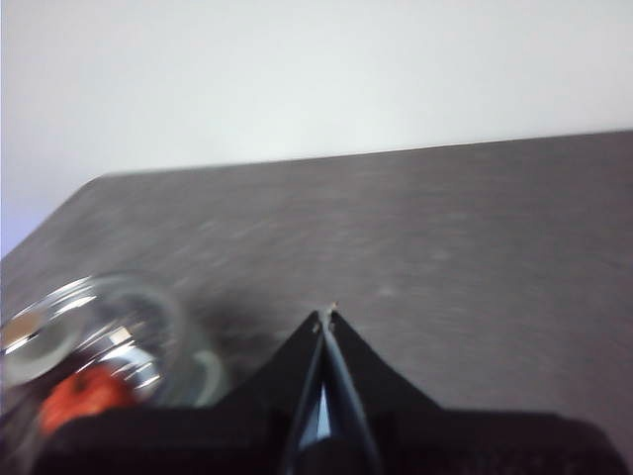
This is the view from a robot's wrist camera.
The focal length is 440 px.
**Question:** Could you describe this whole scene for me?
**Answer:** A dark gripper reaches in from the bottom of a blurry photo, over a dark grey-brown surface with a plain pale wall behind it. At the lower left is a shiny, rounded, pot-like object with something bright red-orange in or near it. The rest of the surface looks empty.

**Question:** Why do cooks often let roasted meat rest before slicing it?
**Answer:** Resting helps the meat hold on to more of its juices when it's cut.

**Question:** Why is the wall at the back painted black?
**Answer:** It isn't black; it's pale, nearly white.

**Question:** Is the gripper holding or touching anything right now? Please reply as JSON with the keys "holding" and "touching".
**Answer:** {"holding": null, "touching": null}

**Question:** The spot at 520,252 is how far from the camera?
**Answer:** 543 mm

